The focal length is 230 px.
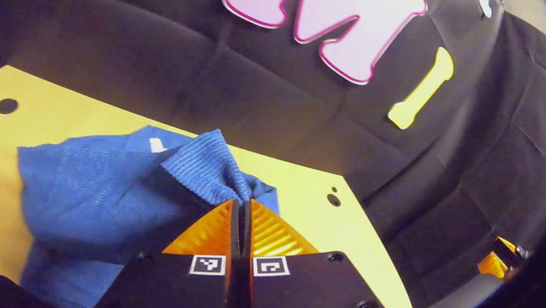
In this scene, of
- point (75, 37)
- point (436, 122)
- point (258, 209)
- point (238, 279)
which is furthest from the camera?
point (436, 122)

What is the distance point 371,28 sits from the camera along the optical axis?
1.112 feet

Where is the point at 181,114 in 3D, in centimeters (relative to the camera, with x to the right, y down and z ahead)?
(-18.2, -8.8, 42.3)

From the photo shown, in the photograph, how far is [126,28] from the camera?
25.4cm

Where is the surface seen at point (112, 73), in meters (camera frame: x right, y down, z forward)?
(-0.286, -0.157, 0.307)

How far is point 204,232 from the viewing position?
107 mm

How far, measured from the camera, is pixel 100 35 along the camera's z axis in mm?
244

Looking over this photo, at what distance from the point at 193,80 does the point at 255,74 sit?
4.52 inches

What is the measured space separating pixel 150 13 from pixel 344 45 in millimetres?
344

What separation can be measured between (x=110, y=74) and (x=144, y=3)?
0.162 m

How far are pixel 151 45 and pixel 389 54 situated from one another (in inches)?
18.21

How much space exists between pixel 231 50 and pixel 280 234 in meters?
0.344

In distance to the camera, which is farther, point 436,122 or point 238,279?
point 436,122

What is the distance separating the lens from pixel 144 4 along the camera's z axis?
232mm

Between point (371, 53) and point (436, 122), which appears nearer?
point (371, 53)

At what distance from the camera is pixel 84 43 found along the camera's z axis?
241mm

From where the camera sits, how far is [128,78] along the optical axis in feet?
1.077

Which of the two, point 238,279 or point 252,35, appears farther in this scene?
point 252,35

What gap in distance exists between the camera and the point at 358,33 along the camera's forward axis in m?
0.345

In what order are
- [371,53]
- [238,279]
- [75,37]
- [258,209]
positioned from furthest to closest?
[371,53] > [75,37] > [258,209] > [238,279]

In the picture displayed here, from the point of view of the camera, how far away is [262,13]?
0.290 meters

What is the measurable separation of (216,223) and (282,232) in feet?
0.117

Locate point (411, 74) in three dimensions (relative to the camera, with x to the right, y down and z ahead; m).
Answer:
(0.348, -0.199, 0.448)
